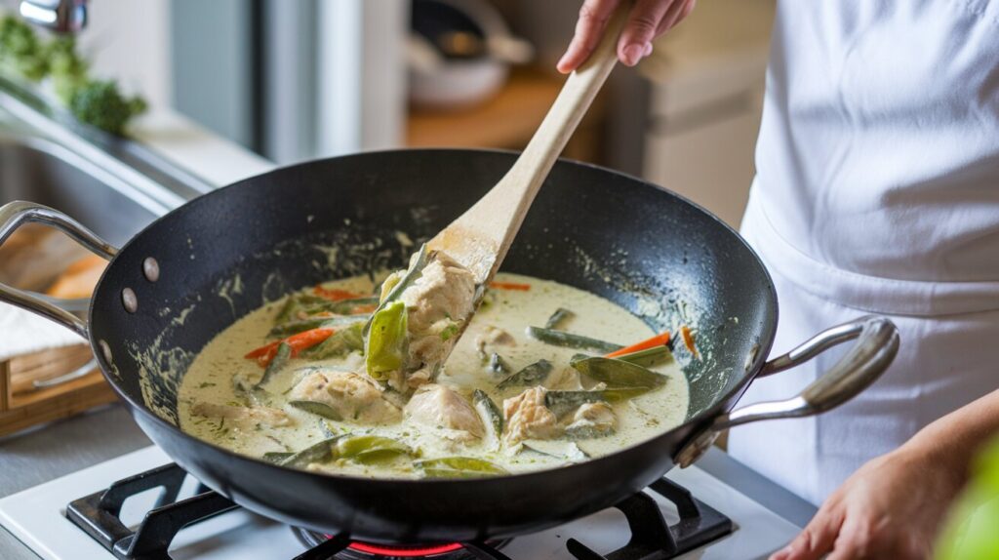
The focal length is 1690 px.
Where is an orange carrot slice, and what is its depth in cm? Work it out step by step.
Pixel: (292, 342)
Edge pixels: (247, 358), (335, 331)
Size in the image = √((335 - 247)² + (358 - 331)²) = 92 px
Actual size ≈ 4.9 cm
Distance from the camera = focal length · actual size / size in the image = 1690 · 4.9 / 92 = 90.0 cm
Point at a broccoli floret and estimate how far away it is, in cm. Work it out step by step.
Pixel: (105, 105)
Edge pixels: (71, 99), (143, 111)
Size in the image = √((143 - 71)² + (111 - 99)²) = 73 px
Actual size ≈ 5.0 cm
Distance from the camera = focal length · actual size / size in the image = 1690 · 5.0 / 73 = 115.8 cm
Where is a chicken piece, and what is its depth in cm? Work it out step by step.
Pixel: (438, 309)
Edge pixels: (419, 368), (452, 259)
Size in the image = √((452 - 419)² + (368 - 259)²) = 114 px
Actual size ≈ 5.7 cm
Distance from the camera = focal length · actual size / size in the image = 1690 · 5.7 / 114 = 84.5 cm
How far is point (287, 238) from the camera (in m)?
0.95
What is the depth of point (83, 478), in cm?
82.3
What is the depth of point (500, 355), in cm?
90.3
